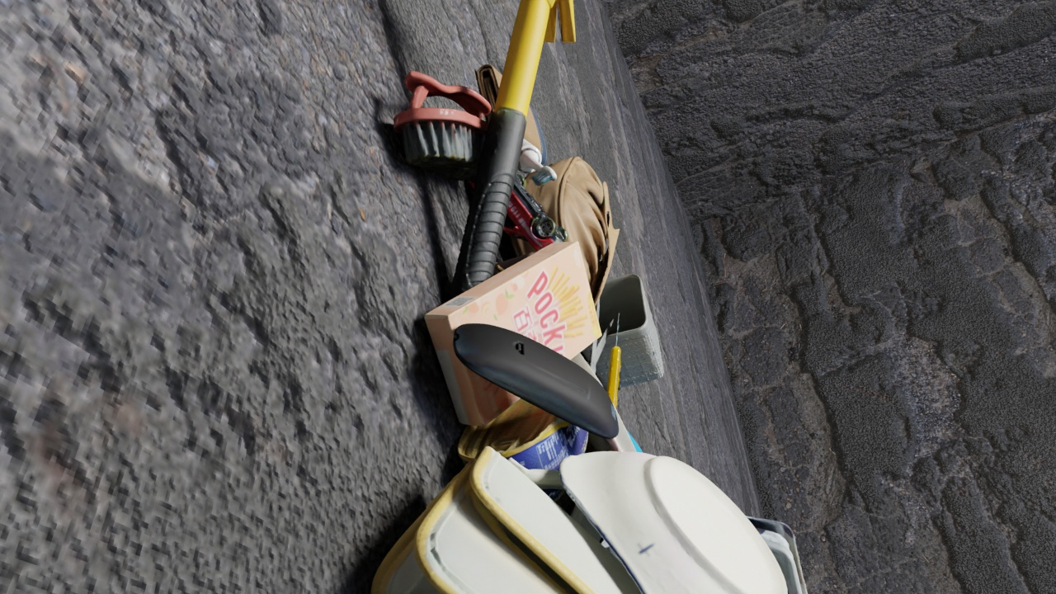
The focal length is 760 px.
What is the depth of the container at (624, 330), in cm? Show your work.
Edges: (613, 278), (632, 384)
Real span across the line of sight ≈ 13.3 cm
Apparent span = √((632 - 613)² + (384 - 278)²) = 108 px
Distance from the camera = focal length · real span / apparent span = 760 · 13.3 / 108 = 93.6 cm
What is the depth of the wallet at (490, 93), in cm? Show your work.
Edges: (476, 71), (548, 152)
Real span across the line of sight ≈ 12.5 cm
Apparent span = √((548 - 476)² + (152 - 71)²) = 108 px
Distance from the camera = focal length · real span / apparent span = 760 · 12.5 / 108 = 88.0 cm
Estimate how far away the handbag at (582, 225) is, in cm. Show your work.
Edges: (527, 177), (600, 297)
Real span across the line of sight ≈ 15.0 cm
Apparent span = √((600 - 527)² + (297 - 177)²) = 140 px
Distance from the camera = focal length · real span / apparent span = 760 · 15.0 / 140 = 81.4 cm
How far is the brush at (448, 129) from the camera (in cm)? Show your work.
Edges: (393, 117), (482, 142)
Real span across the line of sight ≈ 7.4 cm
Apparent span = √((482 - 393)² + (142 - 117)²) = 92 px
Distance from the camera = focal length · real span / apparent span = 760 · 7.4 / 92 = 61.1 cm
